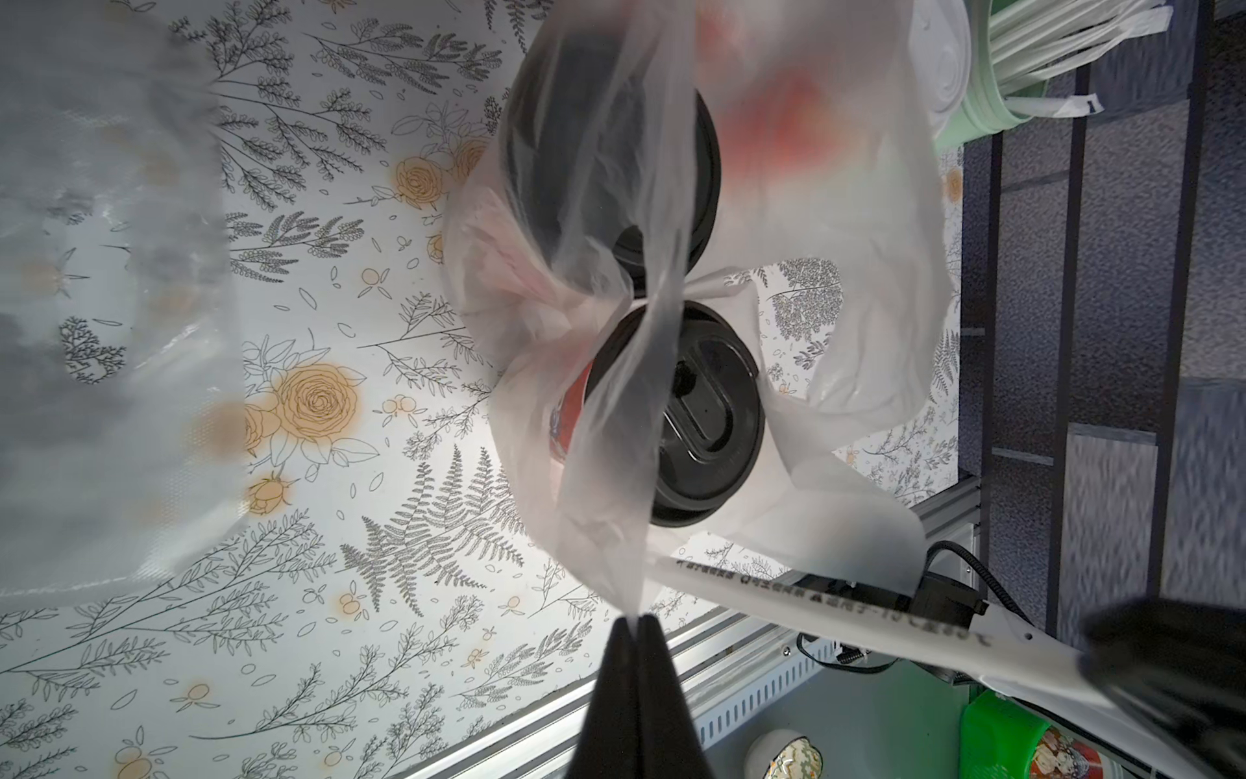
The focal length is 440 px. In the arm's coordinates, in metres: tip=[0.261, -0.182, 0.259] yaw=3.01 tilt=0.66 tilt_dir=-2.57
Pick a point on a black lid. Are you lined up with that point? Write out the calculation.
Black lid: at (716, 417)
Spot straight below the gripper: (450, 447)
Error right in the image ≈ 0.073 m
Error up in the image ≈ 0.034 m
Image right, in the arm's axes = (cos(yaw), sin(yaw)) = (cos(3.01), sin(3.01)) = (-0.991, 0.131)
Image up, in the arm's axes = (-sin(yaw), cos(yaw)) = (-0.131, -0.991)
Move = error right × image right + error up × image up = 0.073 × (-0.991, 0.131) + 0.034 × (-0.131, -0.991) = (-0.077, -0.024) m
Target = tip + move = (0.261, -0.182) + (-0.077, -0.024) = (0.184, -0.206) m
Distance to move = √((-0.077)² + (-0.024)²) = 0.081 m
Lined up (within 0.02 m)? 0.081 ≥ 0.02, so no
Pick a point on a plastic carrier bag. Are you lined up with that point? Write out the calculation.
Plastic carrier bag: at (119, 439)
Spot straight below the gripper: (450, 447)
Error right in the image ≈ -0.157 m
Error up in the image ≈ 0.020 m
Image right, in the arm's axes = (cos(yaw), sin(yaw)) = (cos(3.01), sin(3.01)) = (-0.991, 0.131)
Image up, in the arm's axes = (-sin(yaw), cos(yaw)) = (-0.131, -0.991)
Move = error right × image right + error up × image up = -0.157 × (-0.991, 0.131) + 0.020 × (-0.131, -0.991) = (0.153, -0.040) m
Target = tip + move = (0.261, -0.182) + (0.153, -0.040) = (0.414, -0.222) m
Distance to move = √(0.153² + (-0.040)²) = 0.158 m
Lined up (within 0.02 m)? 0.158 ≥ 0.02, so no
